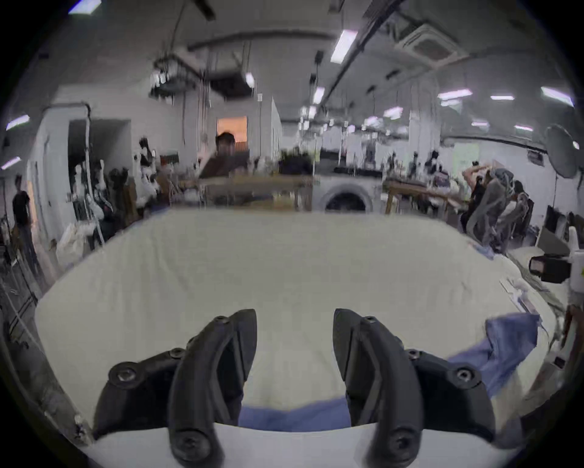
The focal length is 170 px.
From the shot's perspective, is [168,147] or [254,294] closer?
[254,294]

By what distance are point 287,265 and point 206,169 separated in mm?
1015

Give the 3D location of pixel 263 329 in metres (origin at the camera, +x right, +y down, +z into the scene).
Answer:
(-0.053, 0.175, 0.287)

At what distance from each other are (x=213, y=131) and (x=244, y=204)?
515.8 centimetres

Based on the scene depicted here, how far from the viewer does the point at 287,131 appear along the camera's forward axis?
22.610 ft

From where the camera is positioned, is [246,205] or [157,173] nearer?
[246,205]

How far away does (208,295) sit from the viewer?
0.352 m

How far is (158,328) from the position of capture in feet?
0.793

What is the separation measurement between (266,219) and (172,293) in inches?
23.81

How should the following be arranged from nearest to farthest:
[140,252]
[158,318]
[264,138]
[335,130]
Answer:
[158,318], [140,252], [264,138], [335,130]

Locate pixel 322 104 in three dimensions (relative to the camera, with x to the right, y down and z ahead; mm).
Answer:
(1356, -5867, 6367)

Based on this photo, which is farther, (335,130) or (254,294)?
(335,130)

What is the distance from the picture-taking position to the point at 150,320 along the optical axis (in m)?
0.252

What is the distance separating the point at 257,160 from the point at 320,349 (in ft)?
4.208

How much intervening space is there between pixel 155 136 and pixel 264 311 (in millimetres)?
5665

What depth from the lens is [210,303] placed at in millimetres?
330

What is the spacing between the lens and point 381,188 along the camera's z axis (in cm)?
126.9

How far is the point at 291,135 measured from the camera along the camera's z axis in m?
6.978

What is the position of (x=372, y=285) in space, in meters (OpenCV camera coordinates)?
(0.206, 0.131, 0.405)

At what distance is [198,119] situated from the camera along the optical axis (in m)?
4.309

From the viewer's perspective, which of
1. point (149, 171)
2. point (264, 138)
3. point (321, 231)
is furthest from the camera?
point (264, 138)

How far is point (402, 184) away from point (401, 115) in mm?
6861

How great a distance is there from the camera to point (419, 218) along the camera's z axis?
1034mm
